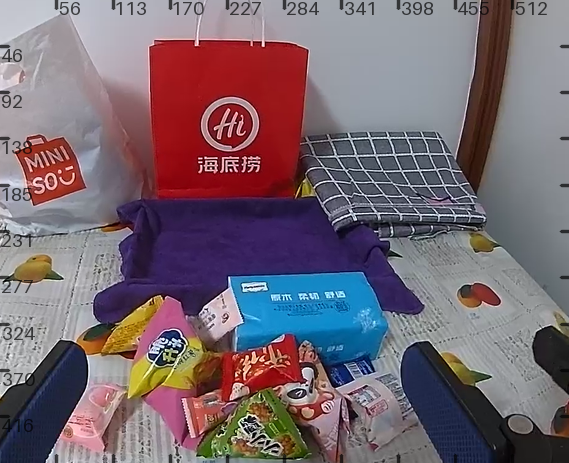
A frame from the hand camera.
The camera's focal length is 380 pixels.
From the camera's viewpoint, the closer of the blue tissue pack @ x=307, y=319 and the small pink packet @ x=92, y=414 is the small pink packet.
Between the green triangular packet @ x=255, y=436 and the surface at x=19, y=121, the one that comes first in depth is the green triangular packet @ x=255, y=436.
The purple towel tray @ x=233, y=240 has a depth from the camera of 53 centimeters.
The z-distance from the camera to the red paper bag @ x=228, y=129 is 52 centimeters.
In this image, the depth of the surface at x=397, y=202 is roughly 60 centimeters.
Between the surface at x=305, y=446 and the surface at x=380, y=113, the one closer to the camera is the surface at x=305, y=446.
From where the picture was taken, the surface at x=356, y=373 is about 35 centimeters away.
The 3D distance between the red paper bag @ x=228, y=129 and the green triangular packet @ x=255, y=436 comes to 41 centimeters.
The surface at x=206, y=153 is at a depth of 54 centimeters.
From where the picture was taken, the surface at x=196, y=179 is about 56 centimeters away.
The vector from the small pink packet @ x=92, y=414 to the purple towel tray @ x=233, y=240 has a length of 32 centimeters.
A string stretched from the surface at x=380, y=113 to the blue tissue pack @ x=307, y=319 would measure 52 centimeters.
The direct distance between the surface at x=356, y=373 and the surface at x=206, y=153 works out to 37 centimeters.
